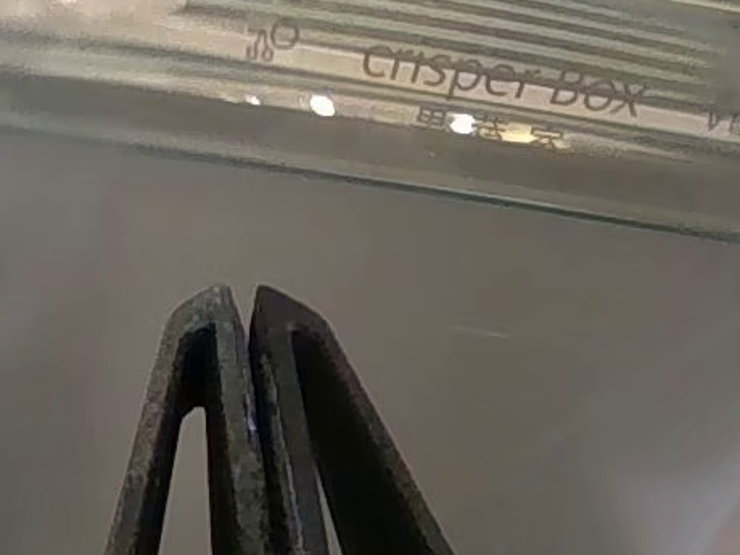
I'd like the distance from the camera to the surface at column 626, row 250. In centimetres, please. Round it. 67 centimetres
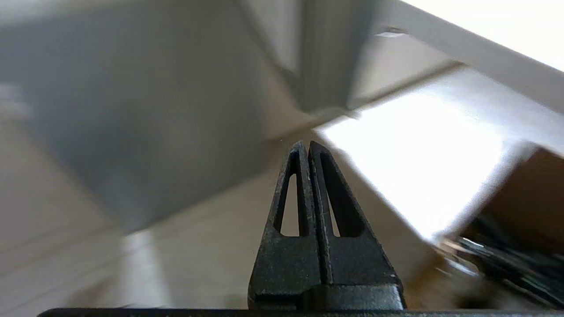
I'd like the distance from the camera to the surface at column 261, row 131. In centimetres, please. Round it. 115 centimetres
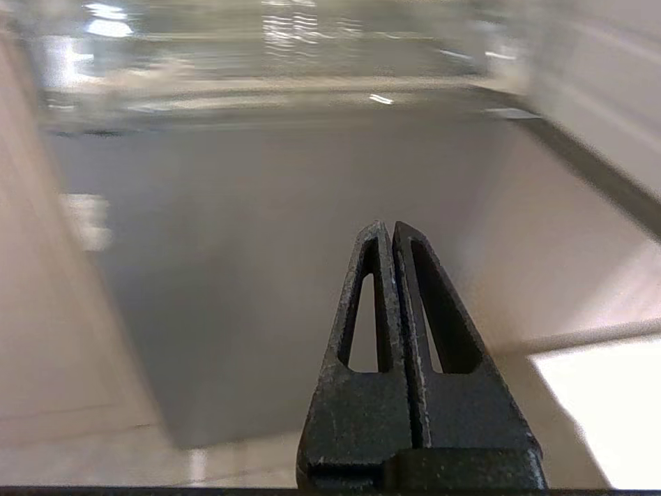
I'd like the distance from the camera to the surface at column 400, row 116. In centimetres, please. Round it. 66 centimetres
